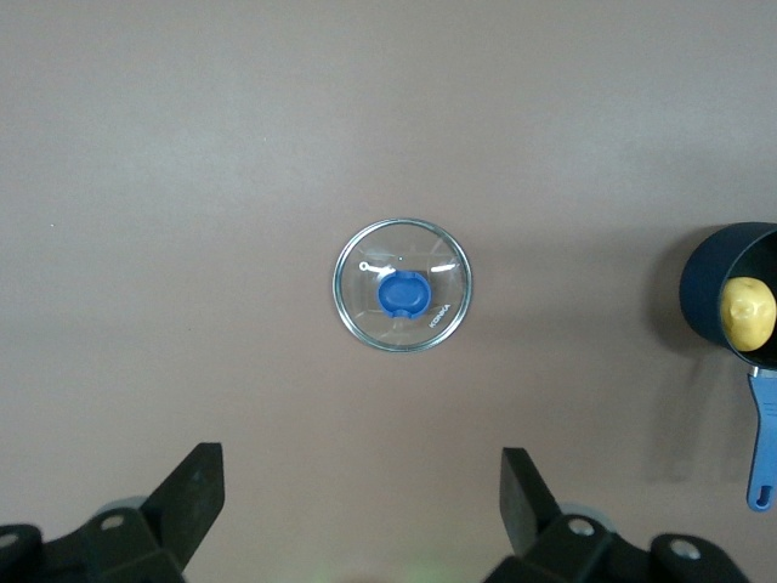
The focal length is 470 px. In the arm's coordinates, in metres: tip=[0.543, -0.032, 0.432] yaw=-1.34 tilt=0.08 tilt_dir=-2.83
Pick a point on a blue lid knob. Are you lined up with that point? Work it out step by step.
Blue lid knob: pixel (403, 290)
Where the gripper would land: (381, 296)
Error right in the image: about 0.024 m
Error up in the image: about 0.008 m
Image right, in the arm's axes = (cos(yaw), sin(yaw)) = (cos(-1.34), sin(-1.34)) = (0.229, -0.973)
Image up, in the arm's axes = (-sin(yaw), cos(yaw)) = (0.973, 0.229)
Move = error right * image right + error up * image up = 0.024 * (0.229, -0.973) + 0.008 * (0.973, 0.229) = (0.013, -0.022) m
Target = tip + move = (0.543, -0.032) + (0.013, -0.022) = (0.556, -0.054) m
Length of the move = sqrt(0.013^2 + (-0.022)^2) = 0.026 m
Lined up (within 0.02 m)? 0.026 >= 0.02, so no
